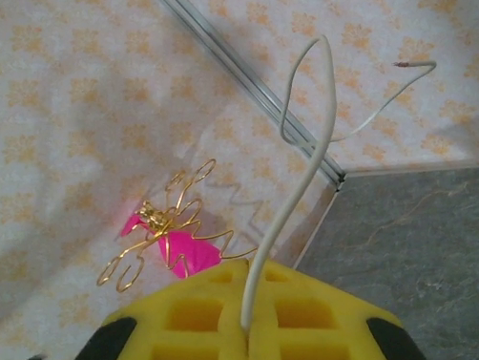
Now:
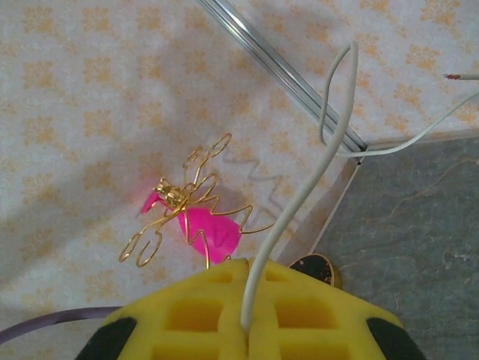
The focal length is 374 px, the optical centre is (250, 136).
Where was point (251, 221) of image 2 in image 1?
[231, 246]
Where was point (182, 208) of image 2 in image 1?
[164, 232]
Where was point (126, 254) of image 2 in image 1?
[105, 278]
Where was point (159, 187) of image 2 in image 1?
[142, 210]
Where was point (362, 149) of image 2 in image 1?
[340, 176]
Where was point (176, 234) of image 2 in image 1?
[154, 257]
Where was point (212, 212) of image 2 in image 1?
[193, 236]
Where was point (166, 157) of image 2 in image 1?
[148, 179]
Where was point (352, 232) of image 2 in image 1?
[330, 259]
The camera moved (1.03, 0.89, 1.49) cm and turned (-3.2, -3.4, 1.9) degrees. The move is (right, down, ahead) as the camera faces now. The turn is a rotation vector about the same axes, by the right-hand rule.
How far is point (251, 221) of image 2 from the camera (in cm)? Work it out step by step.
In image 1: (231, 246)
Lens distortion: small
With the camera's turn undone = (231, 246) rotated by (3.2, 3.4, -1.9) degrees = (257, 224)
Shift in x = 257 - 251 = 6 px, too small to triangulate
Estimated depth ~ 77.0 cm
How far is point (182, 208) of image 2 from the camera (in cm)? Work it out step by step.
In image 1: (164, 232)
Lens distortion: small
With the camera's turn undone = (164, 232) rotated by (3.2, 3.4, -1.9) degrees = (191, 211)
Shift in x = 191 - 182 = 9 px, too small to triangulate
Estimated depth ~ 56.3 cm
